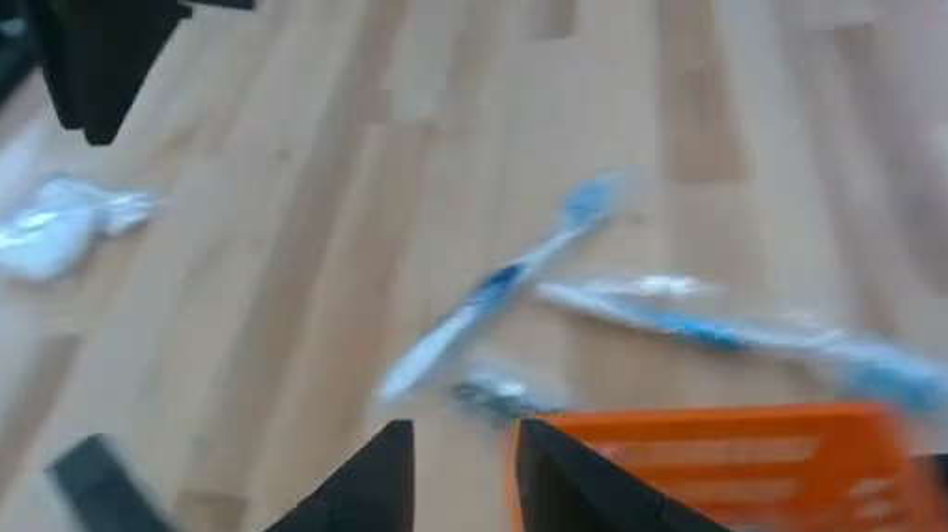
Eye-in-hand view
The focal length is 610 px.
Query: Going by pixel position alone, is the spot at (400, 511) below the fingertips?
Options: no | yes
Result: yes
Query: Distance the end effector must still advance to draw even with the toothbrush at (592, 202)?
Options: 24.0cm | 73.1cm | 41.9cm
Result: 24.0cm
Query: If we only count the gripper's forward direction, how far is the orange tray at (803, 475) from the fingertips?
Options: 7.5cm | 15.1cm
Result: 7.5cm
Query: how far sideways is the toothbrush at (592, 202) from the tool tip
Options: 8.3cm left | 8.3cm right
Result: 8.3cm right
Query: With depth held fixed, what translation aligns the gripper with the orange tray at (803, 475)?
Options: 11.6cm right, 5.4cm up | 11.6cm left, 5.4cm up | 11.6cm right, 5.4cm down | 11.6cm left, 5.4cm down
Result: 11.6cm right, 5.4cm down
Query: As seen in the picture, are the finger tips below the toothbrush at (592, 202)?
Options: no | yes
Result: yes
